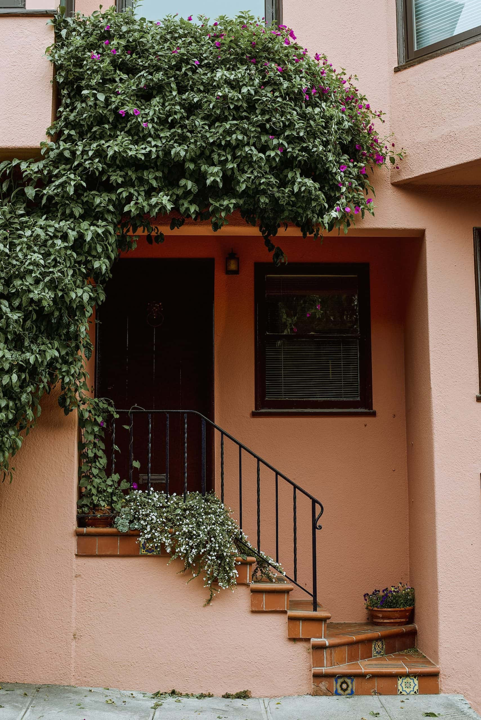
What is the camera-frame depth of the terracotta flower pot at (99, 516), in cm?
470.3
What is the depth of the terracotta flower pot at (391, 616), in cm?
522.7
